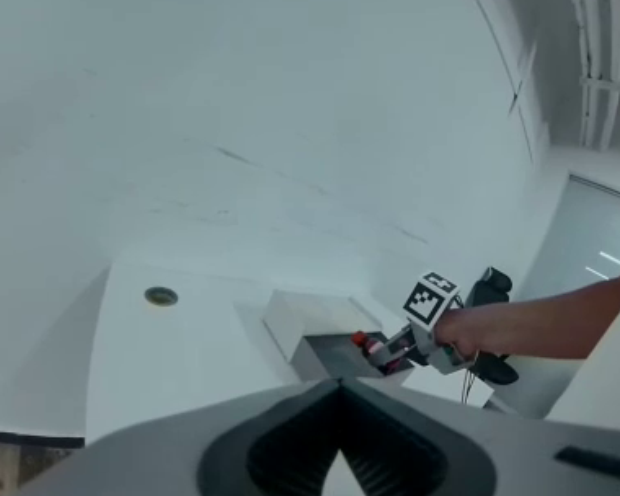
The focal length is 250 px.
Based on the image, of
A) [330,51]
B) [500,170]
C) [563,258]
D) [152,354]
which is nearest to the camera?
[152,354]

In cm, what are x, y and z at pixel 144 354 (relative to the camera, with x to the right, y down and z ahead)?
(-24.3, 15.0, 30.8)

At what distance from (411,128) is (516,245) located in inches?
79.68

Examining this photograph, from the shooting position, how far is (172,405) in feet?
0.84

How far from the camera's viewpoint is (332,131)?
60.8cm

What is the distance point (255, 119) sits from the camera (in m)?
0.51

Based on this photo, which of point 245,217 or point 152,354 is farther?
point 245,217

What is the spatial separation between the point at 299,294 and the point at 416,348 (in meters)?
0.28

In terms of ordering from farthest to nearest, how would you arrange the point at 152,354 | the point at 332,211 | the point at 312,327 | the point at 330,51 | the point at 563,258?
the point at 563,258 > the point at 332,211 > the point at 330,51 > the point at 312,327 > the point at 152,354

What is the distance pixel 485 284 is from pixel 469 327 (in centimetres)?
188.6

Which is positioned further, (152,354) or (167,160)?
(167,160)

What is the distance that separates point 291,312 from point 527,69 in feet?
6.06

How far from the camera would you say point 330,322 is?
482 mm

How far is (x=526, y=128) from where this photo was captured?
3.901 feet

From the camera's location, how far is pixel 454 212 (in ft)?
3.56

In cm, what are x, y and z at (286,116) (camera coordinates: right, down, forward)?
(-5.8, -30.3, 53.6)

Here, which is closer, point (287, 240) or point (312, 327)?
point (312, 327)

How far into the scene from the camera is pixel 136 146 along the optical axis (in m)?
0.41

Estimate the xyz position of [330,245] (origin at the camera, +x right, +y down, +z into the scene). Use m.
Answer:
(0.063, -0.008, 0.767)

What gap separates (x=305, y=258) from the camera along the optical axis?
0.74 meters

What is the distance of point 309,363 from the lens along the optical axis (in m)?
0.37

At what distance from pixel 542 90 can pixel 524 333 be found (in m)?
2.07

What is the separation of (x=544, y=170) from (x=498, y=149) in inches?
51.13
